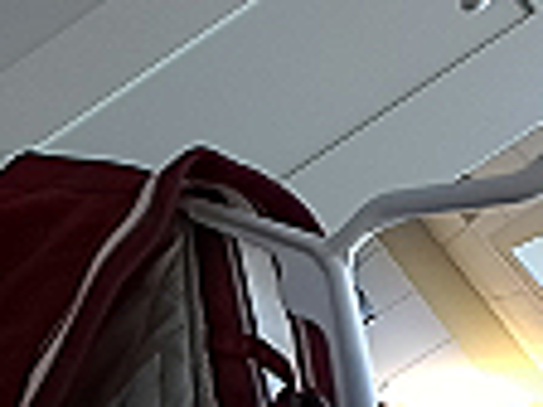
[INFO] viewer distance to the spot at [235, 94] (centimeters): 44.6
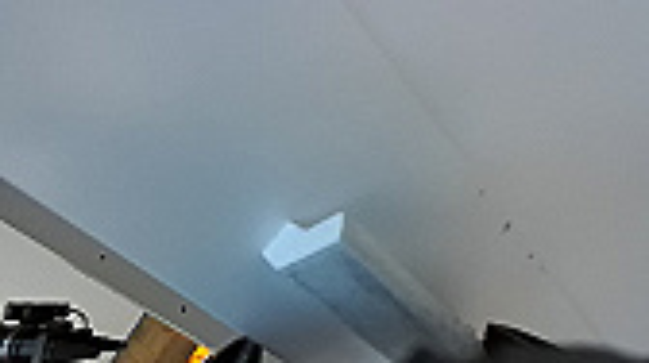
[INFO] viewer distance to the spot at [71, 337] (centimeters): 55.6
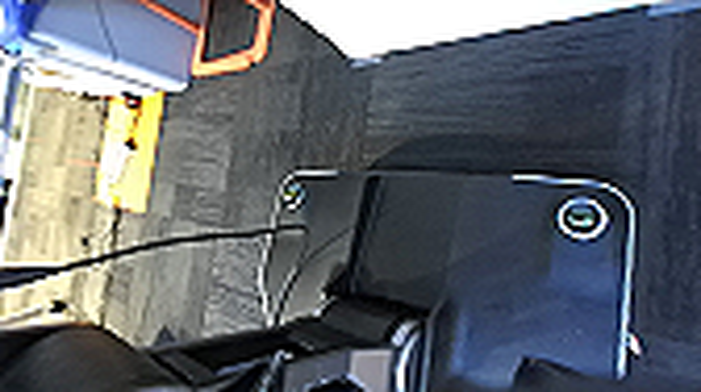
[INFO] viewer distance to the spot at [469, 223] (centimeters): 58.8
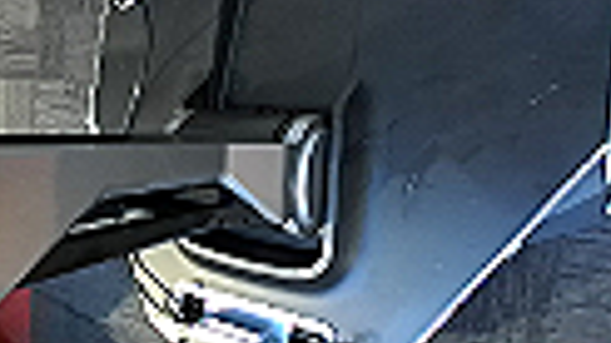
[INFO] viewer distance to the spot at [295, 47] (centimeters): 54.8
